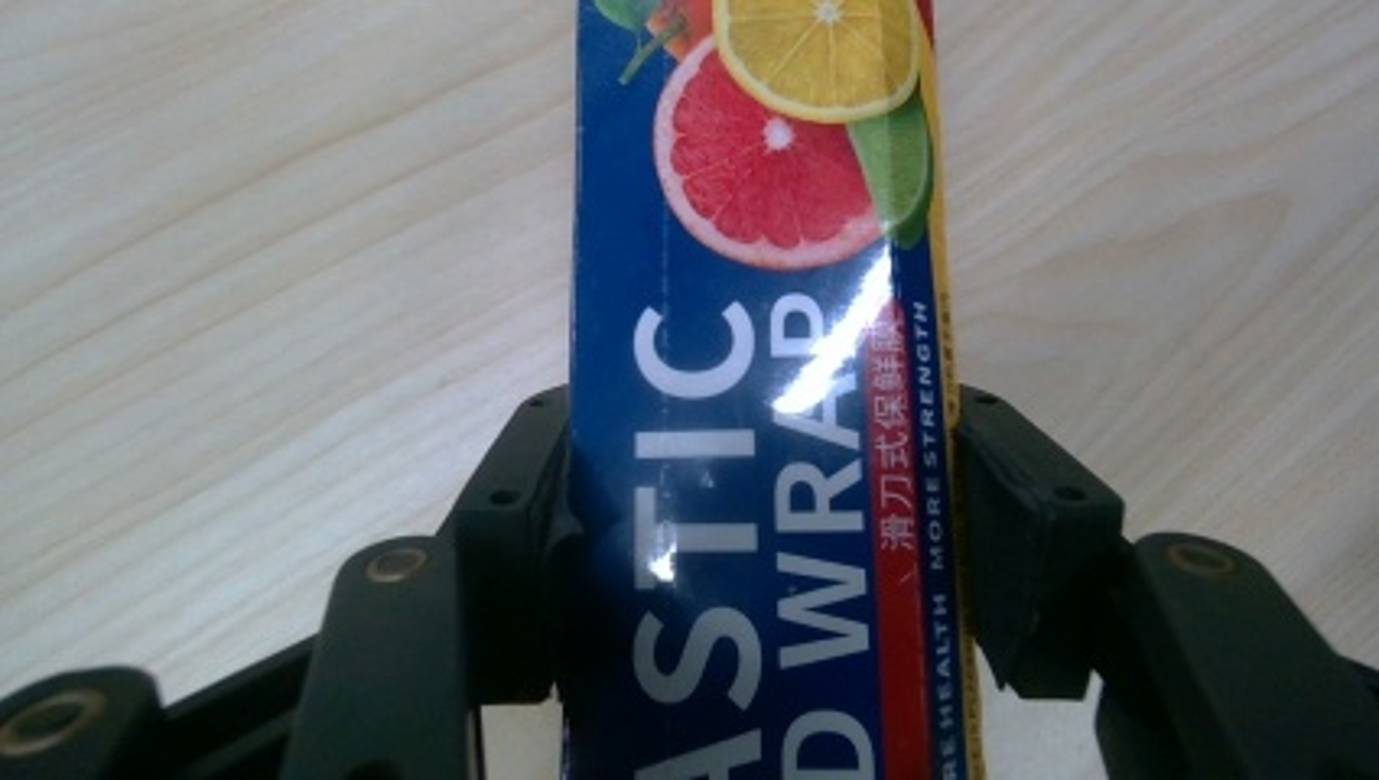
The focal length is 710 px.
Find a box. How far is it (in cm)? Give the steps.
Position in the image: (772, 661)
Endpoints: (574, 390), (954, 386)
Apparent size = √((954 - 574)² + (390 - 386)²) = 380 px
Real size ≈ 4.5 cm
Depth = focal length · real size / apparent size = 710 · 4.5 / 380 = 8.4 cm
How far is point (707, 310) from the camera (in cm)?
8.4
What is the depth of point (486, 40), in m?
0.16
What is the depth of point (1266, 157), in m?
0.17
